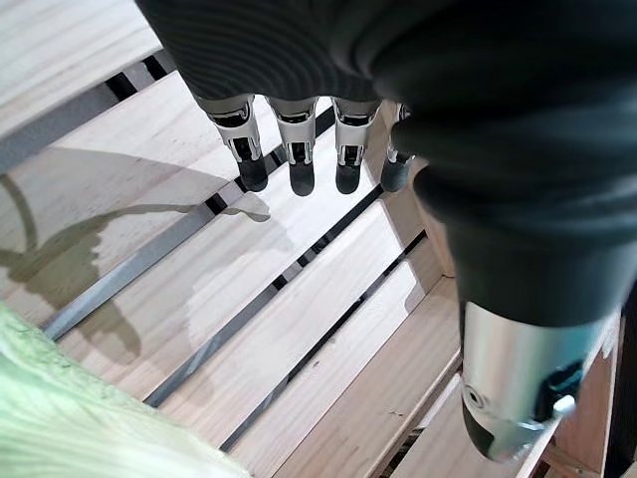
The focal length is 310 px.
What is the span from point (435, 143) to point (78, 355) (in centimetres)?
20.3

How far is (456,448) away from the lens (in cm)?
22.0

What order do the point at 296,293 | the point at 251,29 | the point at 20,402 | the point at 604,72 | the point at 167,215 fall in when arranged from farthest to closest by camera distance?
the point at 296,293 > the point at 167,215 > the point at 20,402 > the point at 251,29 > the point at 604,72

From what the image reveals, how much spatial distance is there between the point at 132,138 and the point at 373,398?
9.97 inches

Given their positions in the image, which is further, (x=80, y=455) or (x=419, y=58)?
(x=80, y=455)

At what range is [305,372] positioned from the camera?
0.257 metres

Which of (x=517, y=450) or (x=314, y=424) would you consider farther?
(x=314, y=424)

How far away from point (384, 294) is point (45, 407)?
0.762 ft

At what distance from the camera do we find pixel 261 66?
0.240ft

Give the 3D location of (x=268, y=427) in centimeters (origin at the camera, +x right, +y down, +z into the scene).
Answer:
(-4.6, 13.7, 25.2)

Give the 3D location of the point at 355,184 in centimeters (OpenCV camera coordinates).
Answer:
(1.7, -4.1, 17.7)

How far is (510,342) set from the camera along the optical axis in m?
0.055

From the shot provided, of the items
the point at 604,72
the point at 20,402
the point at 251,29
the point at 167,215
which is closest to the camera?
the point at 604,72

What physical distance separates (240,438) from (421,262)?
21.5 cm

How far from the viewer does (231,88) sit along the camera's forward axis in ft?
0.285

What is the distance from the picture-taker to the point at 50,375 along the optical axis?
4.36 inches

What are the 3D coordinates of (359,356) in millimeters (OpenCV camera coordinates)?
(31, 89, 281)

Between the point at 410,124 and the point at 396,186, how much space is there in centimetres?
11.5

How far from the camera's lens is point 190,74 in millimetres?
82

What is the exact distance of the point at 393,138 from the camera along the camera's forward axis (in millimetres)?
67

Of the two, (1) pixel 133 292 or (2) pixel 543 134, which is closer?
(2) pixel 543 134

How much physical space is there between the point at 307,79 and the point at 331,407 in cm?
26.8

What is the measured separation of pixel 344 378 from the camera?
10.89 inches
